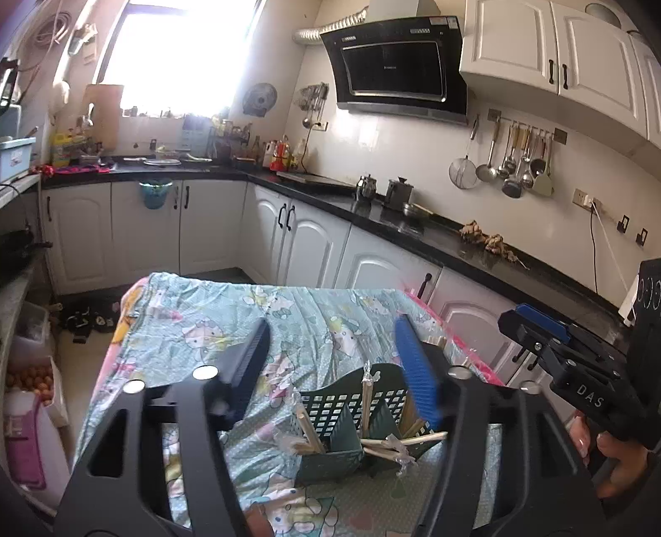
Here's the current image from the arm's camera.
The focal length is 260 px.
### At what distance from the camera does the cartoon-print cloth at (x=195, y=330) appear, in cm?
Around 43.8cm.

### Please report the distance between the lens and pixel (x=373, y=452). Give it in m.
Around 0.189m.

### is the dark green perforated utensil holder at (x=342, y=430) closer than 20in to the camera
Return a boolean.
True

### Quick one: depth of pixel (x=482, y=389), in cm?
Around 7.0cm.

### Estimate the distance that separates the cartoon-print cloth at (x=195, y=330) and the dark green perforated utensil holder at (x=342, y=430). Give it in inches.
Around 13.1in.

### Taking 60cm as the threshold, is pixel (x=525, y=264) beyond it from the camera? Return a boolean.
True

